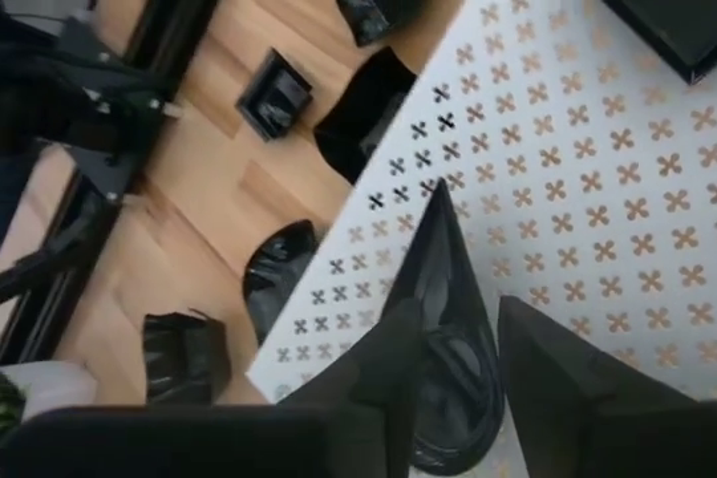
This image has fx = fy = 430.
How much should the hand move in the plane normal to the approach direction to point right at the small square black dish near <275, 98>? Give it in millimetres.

left 133 mm, then up 41 mm

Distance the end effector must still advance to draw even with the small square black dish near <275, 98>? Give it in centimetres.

28.4 cm

